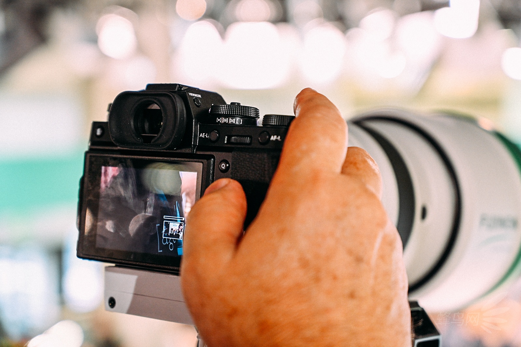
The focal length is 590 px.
Which one is closer up, the tilting lcd screen or point (197, 221)?
(A) point (197, 221)
(B) the tilting lcd screen
A
What's the 3D distance the tilting lcd screen at (145, 208) to the camera at (168, 170)?
(A) 1.4cm
(B) 4.6cm
(C) 2.5cm
C
I want the one farther from the camera, the camera at (168, 170) or point (415, 141).
(A) the camera at (168, 170)
(B) point (415, 141)
B
What is the true 3D distance from point (317, 179) to point (480, 171)?
(A) 11.4cm
(B) 21.2cm
B
How far is point (317, 179) from me, looking through this camera?
(A) 22.9cm
(B) 40.5cm
A
